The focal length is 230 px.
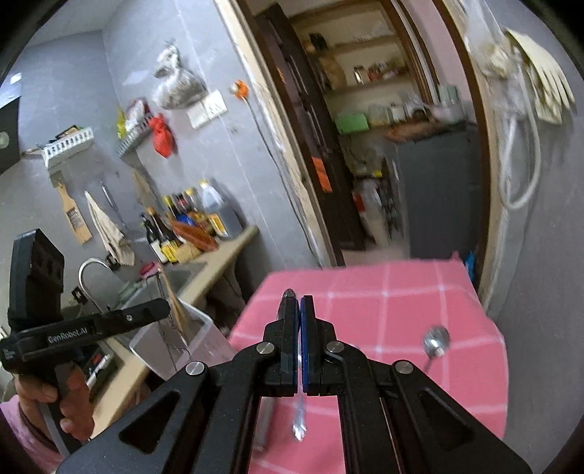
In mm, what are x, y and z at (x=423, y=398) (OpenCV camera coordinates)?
(41, 48, 49)

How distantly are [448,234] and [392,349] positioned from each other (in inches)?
39.30

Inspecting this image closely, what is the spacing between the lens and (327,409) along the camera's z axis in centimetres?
24.4

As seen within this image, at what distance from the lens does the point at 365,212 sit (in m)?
1.58

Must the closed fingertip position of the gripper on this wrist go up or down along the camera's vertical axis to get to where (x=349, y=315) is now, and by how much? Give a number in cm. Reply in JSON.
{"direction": "down", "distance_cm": 8.2}

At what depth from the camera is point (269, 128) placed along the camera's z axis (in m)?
0.66

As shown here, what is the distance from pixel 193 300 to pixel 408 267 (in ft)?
1.80

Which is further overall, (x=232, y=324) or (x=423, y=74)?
(x=423, y=74)

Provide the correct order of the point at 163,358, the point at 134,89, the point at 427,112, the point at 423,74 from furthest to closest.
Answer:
the point at 423,74 → the point at 427,112 → the point at 134,89 → the point at 163,358

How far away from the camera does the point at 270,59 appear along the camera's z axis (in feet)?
1.94

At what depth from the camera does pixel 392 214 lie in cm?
159.5

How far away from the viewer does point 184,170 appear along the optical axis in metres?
0.85

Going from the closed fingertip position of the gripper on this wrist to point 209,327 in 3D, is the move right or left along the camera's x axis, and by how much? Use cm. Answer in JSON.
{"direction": "left", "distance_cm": 11.7}

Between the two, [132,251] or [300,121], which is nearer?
[132,251]

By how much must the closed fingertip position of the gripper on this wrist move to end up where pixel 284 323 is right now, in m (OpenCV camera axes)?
(-0.005, -0.004, -0.038)

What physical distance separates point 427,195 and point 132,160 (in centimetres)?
146.0

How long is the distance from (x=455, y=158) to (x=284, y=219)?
0.83 m

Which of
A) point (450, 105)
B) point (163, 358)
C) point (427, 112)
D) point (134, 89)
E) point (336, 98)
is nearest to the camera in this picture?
point (163, 358)

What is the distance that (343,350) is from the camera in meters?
0.07

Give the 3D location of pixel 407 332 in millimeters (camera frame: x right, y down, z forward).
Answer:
(172, 131, 289)

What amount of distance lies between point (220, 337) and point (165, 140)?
2.632 ft

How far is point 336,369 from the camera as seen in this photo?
0.230ft

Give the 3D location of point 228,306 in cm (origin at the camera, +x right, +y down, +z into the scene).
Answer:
(-30.7, 28.7, 100.7)

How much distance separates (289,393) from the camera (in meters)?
0.06

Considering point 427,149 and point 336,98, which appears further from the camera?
point 336,98

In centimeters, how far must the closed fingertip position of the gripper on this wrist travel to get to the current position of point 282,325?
3.9

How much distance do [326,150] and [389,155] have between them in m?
0.43
